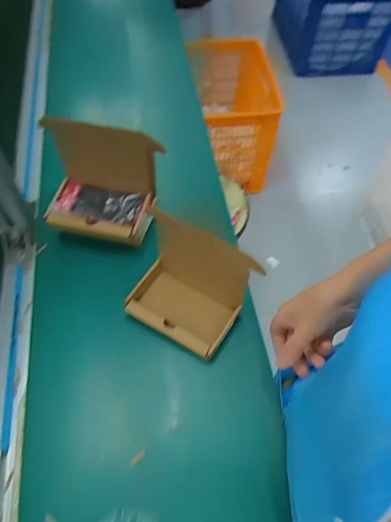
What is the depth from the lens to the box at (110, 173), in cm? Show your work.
Edges: (40, 124), (163, 147)
Real size across the view ≈ 17.4 cm
Size in the image = √((163 − 40)² + (147 − 124)²) = 125 px
Focal length ≈ 380 px
Depth = focal length × real size ÷ size in the image = 380 × 17.4 ÷ 125 = 52.9 cm
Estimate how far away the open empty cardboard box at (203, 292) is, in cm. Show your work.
Edges: (150, 207), (265, 274)
Real size across the view ≈ 16.0 cm
Size in the image = √((265 − 150)² + (274 − 207)²) = 133 px
Depth = focal length × real size ÷ size in the image = 380 × 16.0 ÷ 133 = 45.7 cm
